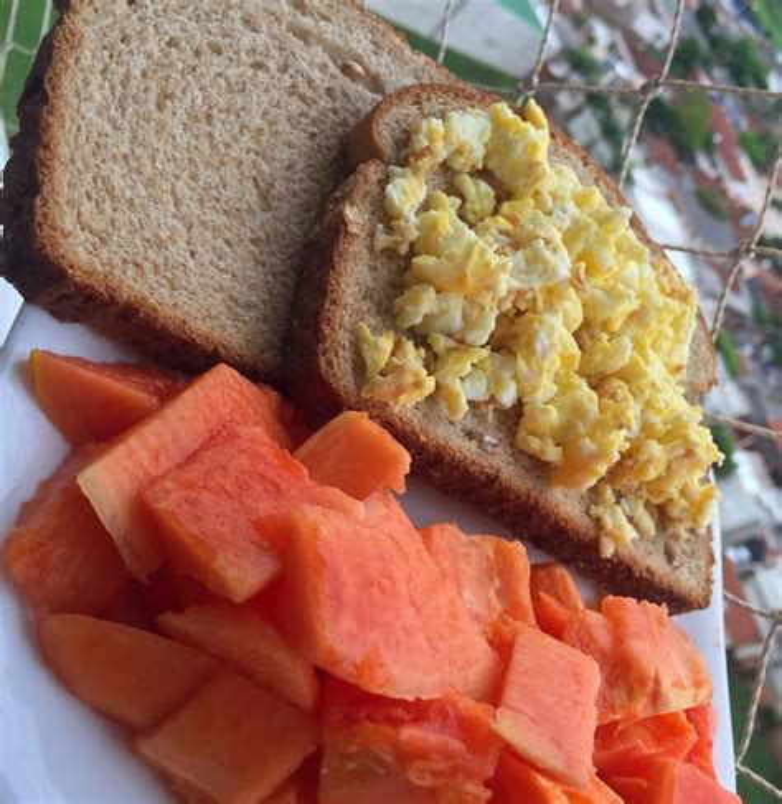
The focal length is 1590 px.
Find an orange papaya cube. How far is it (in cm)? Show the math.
Position in the image: (233, 509)
Edge pixels: (169, 555), (299, 463)
Size in the image = √((299 − 169)² + (555 − 463)²) = 159 px
True size ≈ 2.9 cm
Depth = focal length × true size ÷ size in the image = 1590 × 2.9 ÷ 159 = 29.0 cm
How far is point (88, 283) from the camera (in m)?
0.323
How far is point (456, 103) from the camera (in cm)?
38.5
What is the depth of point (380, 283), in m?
0.354
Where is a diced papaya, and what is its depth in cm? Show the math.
Position in the image: (380, 610)
Edge pixels: (286, 525), (485, 697)
Size in the image = √((485 − 286)² + (697 − 525)²) = 263 px
True size ≈ 4.8 cm
Depth = focal length × true size ÷ size in the image = 1590 × 4.8 ÷ 263 = 29.0 cm
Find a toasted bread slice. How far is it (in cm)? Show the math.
Position in the image: (426, 423)
Edge pixels: (332, 200), (673, 606)
Size in the image = √((673 − 332)² + (606 − 200)²) = 530 px
True size ≈ 12.0 cm
Depth = focal length × true size ÷ size in the image = 1590 × 12.0 ÷ 530 = 36.0 cm
